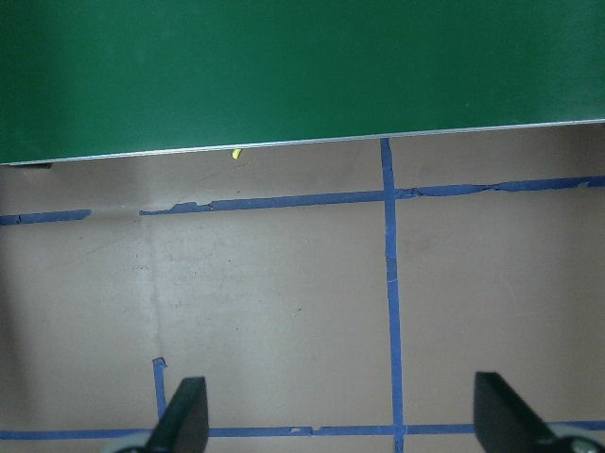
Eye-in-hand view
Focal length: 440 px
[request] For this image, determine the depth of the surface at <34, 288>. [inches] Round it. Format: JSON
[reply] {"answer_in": 18}
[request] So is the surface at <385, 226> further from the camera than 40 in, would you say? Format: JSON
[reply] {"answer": false}
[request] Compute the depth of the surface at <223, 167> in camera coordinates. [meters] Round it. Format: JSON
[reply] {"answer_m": 0.44}
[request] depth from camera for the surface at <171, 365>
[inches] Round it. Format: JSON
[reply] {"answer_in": 18}
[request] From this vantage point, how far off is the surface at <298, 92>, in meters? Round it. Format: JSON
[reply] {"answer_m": 0.35}
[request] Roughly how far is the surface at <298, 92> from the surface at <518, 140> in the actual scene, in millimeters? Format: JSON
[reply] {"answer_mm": 216}
